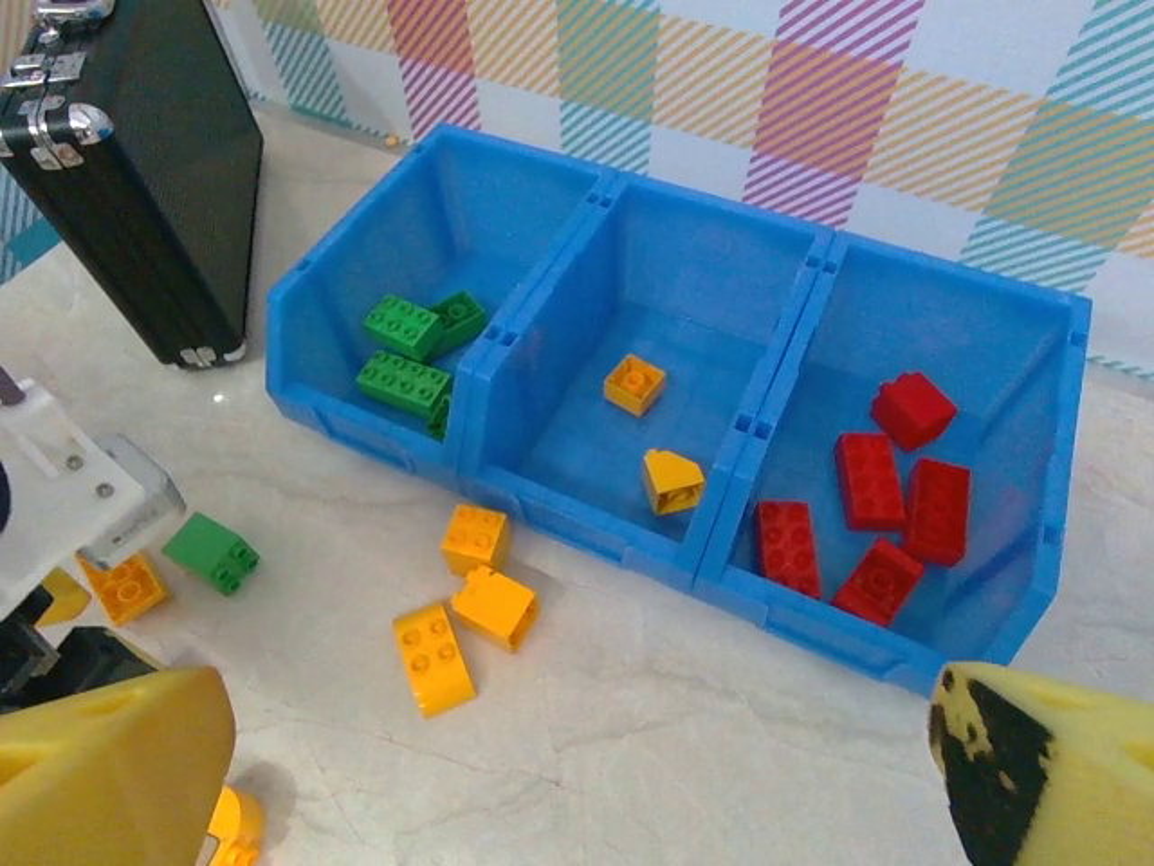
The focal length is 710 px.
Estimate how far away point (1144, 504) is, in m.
0.463
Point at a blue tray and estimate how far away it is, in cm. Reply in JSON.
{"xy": [482, 202], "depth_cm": 56.5}
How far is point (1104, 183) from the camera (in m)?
0.460
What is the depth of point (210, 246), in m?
0.511
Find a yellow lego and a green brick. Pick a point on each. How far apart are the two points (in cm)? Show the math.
Yellow lego: pixel (439, 677), depth ≈ 39.8 cm
Green brick: pixel (206, 549), depth ≈ 43.3 cm
Gap across the image ≈ 16.4 cm
Depth gap = 43.3 − 39.8 = 3.5 cm
Straight-line distance = √(gap across the image² + depth gap²) = √(16.4² + 3.5²) = 16.8 cm
